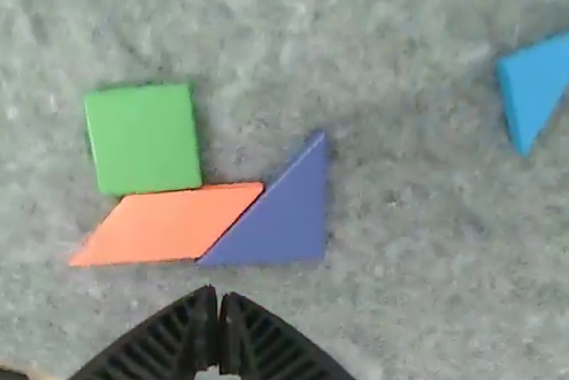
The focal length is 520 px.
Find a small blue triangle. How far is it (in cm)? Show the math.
Location: (541, 80)
Opposite edges: (504, 55), (564, 91)
Span in pixels = √((564 − 504)² + (91 − 55)²) = 70 px
Physical span ≈ 2.5 cm
Depth = focal length × physical span / span in pixels = 520 × 2.5 / 70 = 18.6 cm
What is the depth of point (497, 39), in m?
0.183
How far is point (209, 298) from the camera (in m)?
0.126
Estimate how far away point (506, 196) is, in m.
0.203
